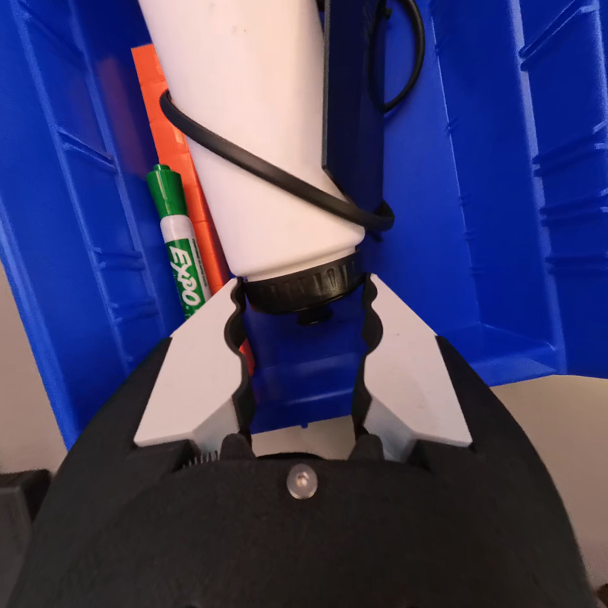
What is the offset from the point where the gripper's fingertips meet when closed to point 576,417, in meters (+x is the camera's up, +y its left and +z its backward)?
(-0.097, -0.196, -0.032)

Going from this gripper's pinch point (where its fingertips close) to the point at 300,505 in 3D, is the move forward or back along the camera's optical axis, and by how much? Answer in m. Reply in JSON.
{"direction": "back", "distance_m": 0.106}

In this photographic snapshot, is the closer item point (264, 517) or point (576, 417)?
point (264, 517)

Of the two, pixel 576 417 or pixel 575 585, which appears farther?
pixel 576 417

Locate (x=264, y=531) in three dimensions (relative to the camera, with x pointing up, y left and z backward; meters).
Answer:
(-0.038, 0.007, -0.043)

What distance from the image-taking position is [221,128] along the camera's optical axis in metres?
0.093

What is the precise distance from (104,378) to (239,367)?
0.061m

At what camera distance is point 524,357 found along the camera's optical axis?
13.1 cm

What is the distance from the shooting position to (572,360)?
123 mm

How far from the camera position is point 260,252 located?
106mm

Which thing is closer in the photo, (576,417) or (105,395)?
(105,395)

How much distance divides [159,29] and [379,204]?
0.116 meters

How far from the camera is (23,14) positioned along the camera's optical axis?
0.094 metres

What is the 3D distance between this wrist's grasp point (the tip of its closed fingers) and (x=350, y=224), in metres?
0.050

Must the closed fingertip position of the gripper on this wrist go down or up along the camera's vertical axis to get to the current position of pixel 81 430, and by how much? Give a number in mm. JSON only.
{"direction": "down", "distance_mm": 58}

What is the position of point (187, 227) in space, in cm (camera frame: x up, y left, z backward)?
(4.3, 6.6, -14.3)

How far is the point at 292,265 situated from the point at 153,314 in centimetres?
7.7

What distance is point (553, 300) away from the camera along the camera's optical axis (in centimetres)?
12.4

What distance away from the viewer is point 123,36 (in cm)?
14.9

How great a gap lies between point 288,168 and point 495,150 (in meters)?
0.118

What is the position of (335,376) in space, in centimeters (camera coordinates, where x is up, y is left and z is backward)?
(-4.3, -1.9, -15.1)

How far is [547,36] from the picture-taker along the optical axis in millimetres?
102

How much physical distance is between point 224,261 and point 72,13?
128 mm

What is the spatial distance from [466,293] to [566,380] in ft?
0.320

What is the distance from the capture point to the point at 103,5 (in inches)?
5.42

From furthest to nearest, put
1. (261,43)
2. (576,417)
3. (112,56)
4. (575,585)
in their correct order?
(576,417)
(112,56)
(261,43)
(575,585)

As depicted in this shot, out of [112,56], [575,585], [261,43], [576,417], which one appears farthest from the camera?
[576,417]
